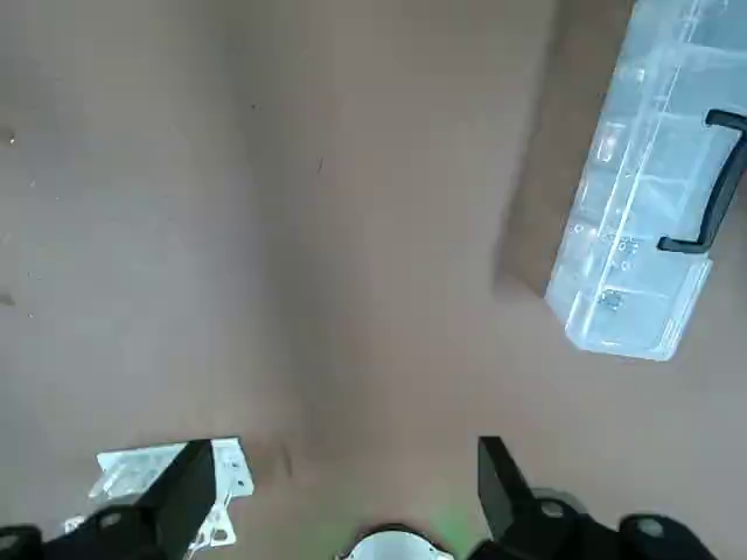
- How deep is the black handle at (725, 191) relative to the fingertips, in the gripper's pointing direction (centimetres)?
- 27.3 centimetres in the pointing direction.
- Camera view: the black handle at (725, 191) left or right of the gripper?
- right
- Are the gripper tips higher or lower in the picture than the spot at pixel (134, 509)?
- In the picture, the gripper tips appear higher than the spot at pixel (134, 509).
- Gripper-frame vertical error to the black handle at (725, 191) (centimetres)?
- It's 10.7 centimetres up in the gripper's frame.
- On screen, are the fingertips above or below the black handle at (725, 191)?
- In the 2D image, the fingertips are below the black handle at (725, 191).
